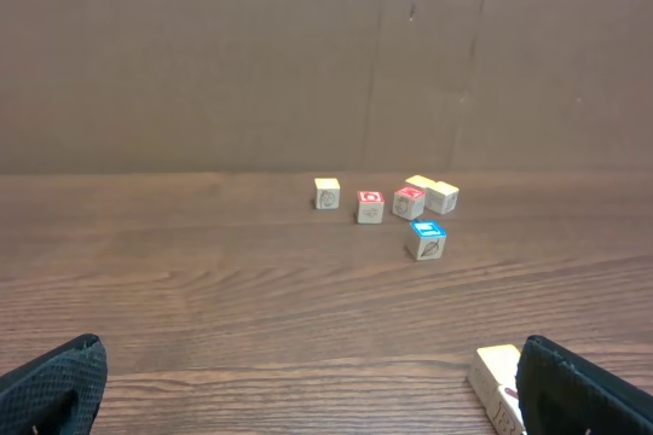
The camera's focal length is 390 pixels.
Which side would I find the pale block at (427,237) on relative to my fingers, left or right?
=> Right
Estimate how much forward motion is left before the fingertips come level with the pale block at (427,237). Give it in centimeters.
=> 29 cm
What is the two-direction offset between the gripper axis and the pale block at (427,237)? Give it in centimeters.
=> Right 13 cm, down 12 cm
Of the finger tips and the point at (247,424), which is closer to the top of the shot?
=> The finger tips
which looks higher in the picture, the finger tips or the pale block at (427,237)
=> The pale block at (427,237)
